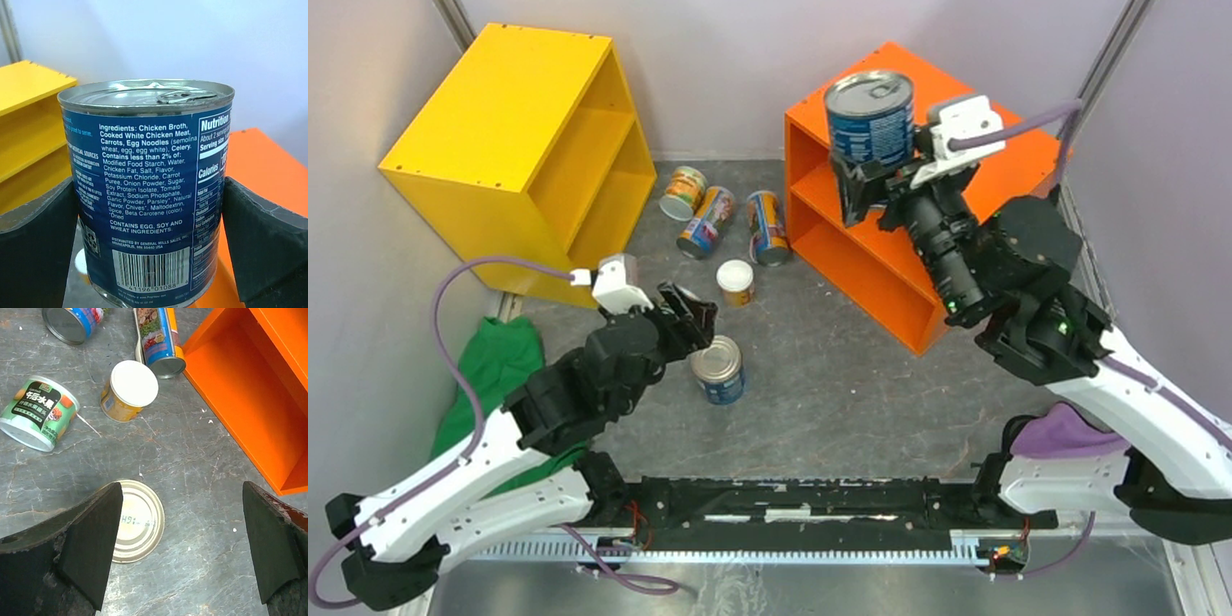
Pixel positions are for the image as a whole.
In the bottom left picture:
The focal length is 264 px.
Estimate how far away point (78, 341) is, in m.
0.39
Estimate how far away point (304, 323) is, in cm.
39.6
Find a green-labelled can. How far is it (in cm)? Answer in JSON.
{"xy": [38, 413], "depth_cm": 29.1}
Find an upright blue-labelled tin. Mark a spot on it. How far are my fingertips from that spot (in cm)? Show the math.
Where the fingertips would meet: pixel (181, 487), depth ~ 14.9 cm
Upright blue-labelled tin: pixel (133, 521), depth ~ 26.8 cm
Ahead = object depth - fingertip depth = 26.8 - 14.9 = 11.9 cm
Right of the fingertips ~ -5.0 cm
Down from the fingertips ~ 5.0 cm
Total distance = sqrt(ahead**2 + right**2 + down**2) = sqrt(11.9**2 + (-5.0)**2 + 5.0**2) = 13.8 cm
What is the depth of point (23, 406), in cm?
28.6
